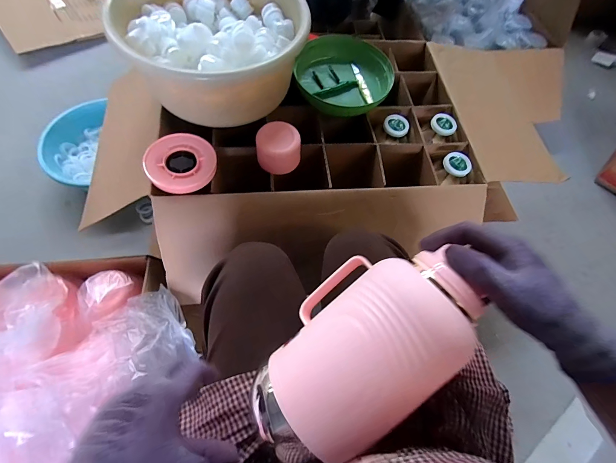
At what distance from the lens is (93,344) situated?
527mm

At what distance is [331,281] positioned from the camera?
365 millimetres

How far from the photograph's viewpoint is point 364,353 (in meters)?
0.27

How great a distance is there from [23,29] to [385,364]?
1.82 metres

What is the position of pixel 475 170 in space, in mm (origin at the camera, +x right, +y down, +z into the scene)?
(356, -129, 636)

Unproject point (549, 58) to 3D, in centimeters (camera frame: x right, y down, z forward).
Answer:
(83.7, -60.0, 104.0)

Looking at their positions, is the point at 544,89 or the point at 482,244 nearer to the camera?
the point at 482,244

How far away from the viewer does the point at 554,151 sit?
114.9cm

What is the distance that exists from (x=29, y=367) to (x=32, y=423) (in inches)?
3.72

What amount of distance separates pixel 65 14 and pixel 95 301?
142.7 centimetres

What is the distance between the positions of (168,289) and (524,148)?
860 mm

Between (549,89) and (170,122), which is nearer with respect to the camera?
(170,122)

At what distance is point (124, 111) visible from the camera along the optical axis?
2.326 ft

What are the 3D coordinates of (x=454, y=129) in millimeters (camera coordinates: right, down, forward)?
(326, -226, 667)

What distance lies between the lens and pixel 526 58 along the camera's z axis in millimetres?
1109

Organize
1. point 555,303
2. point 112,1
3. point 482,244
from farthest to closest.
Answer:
point 112,1 > point 482,244 > point 555,303

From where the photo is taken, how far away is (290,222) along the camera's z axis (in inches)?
23.49

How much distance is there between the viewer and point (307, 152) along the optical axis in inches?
24.91

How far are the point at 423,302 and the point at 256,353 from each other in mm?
267

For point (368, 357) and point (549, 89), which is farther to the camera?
point (549, 89)

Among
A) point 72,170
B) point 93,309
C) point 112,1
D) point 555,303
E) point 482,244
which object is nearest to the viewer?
point 555,303

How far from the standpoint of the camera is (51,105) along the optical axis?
4.276 ft

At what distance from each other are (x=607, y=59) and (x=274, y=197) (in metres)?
1.66
